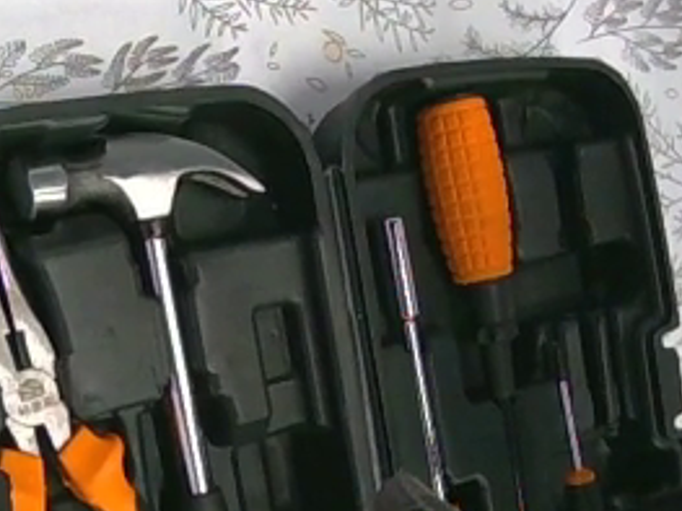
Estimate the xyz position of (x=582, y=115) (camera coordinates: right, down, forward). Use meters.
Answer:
(0.089, -0.052, 0.401)

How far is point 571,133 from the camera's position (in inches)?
15.76

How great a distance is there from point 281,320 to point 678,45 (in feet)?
0.836

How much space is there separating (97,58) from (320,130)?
7.4 centimetres

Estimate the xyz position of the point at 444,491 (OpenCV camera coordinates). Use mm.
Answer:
(35, 80, 342)

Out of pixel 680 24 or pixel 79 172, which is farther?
pixel 680 24

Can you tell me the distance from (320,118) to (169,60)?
58 millimetres

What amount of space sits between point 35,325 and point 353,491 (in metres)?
0.113

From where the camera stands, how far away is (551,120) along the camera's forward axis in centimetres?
39.8

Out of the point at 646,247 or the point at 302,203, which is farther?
the point at 646,247

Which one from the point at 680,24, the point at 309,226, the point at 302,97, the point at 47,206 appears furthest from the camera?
the point at 680,24

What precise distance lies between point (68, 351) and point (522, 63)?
0.193m

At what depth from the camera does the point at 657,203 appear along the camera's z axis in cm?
40.1

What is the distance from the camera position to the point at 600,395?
390mm

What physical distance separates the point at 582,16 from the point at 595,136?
62 mm

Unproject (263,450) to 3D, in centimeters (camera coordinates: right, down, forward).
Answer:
(-2.5, 6.2, 31.6)

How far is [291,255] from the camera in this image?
308 mm

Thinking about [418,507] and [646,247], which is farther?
[646,247]

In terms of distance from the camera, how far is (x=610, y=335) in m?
0.397

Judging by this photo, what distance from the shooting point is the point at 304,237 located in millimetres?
309

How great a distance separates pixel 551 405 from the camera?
1.231 feet

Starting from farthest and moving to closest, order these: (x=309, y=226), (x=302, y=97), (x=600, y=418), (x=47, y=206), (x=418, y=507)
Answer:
(x=600, y=418), (x=302, y=97), (x=309, y=226), (x=47, y=206), (x=418, y=507)

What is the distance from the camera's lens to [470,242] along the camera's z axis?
1.155 feet
